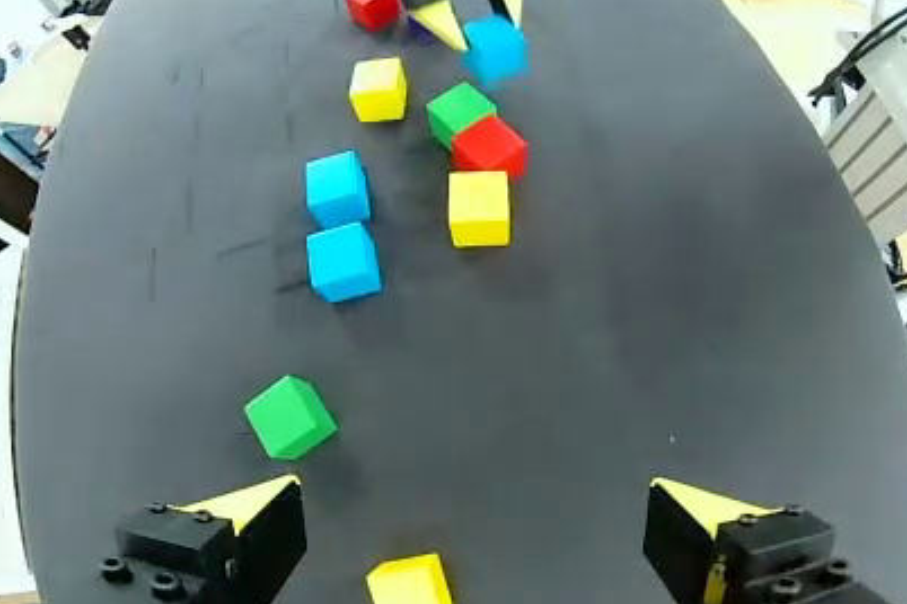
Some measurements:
- How broad is the blue cube @ <344, 251>? Spell it out.
- Thirty-five millimetres
- what is distance of the green cube @ <287, 415> to the camera
Spell it out.
- Two hundred twelve millimetres
